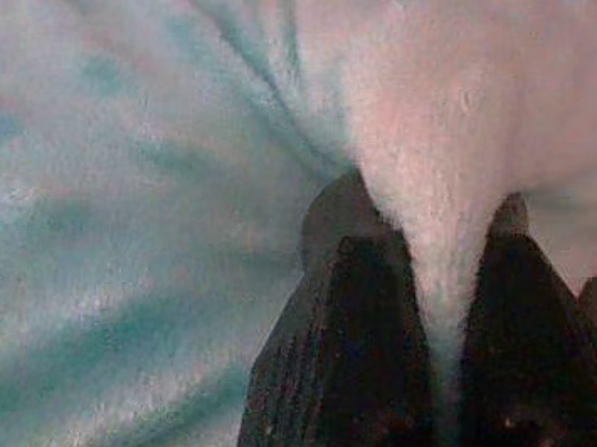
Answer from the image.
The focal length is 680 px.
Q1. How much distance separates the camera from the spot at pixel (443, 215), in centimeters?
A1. 7.0 cm

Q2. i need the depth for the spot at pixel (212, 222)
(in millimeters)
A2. 100 mm

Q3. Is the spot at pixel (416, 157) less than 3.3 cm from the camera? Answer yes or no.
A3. no

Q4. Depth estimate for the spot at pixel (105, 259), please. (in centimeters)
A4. 9.0 cm

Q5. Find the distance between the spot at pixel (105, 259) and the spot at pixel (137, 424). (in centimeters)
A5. 2.1 cm

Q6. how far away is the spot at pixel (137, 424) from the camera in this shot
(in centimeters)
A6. 8.3 cm

